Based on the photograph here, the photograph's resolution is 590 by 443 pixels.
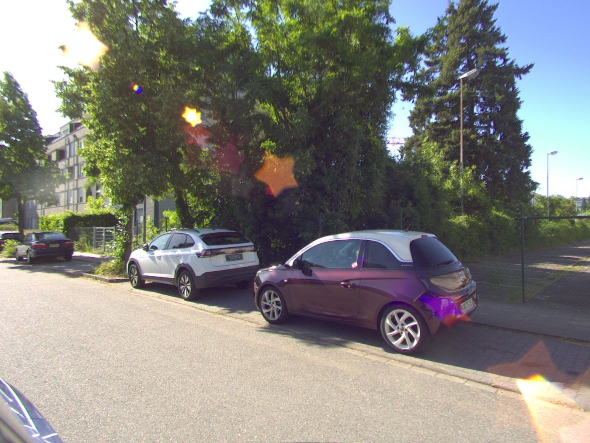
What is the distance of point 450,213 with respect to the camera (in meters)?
15.3

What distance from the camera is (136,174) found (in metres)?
10.4

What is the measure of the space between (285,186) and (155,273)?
16.3ft

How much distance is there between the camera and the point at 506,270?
712 centimetres

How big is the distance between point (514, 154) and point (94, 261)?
96.5ft

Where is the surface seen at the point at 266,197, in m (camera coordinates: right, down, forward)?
(-0.91, -0.76, 11.98)

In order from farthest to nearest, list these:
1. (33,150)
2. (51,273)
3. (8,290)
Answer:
(33,150)
(51,273)
(8,290)

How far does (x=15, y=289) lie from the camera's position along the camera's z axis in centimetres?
1031

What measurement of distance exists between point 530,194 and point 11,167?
38415 mm

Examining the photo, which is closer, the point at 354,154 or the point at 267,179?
the point at 354,154

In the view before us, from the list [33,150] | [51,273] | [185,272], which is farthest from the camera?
[33,150]

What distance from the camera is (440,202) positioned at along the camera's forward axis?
1553 cm

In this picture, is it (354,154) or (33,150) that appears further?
(33,150)

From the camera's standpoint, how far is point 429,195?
15.4 metres

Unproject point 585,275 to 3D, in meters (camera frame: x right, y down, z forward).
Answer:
(10.71, 1.93, 13.07)

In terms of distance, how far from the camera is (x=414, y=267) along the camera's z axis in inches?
182

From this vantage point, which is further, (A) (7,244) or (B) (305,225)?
(A) (7,244)

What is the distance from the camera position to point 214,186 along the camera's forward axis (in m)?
16.3

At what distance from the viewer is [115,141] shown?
10.9m

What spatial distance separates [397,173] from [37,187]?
64.1ft

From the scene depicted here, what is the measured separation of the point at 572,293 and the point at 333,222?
6.46 meters

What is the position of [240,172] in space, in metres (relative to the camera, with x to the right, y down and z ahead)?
(-2.11, -1.85, 14.36)

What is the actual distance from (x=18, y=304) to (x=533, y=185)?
121ft
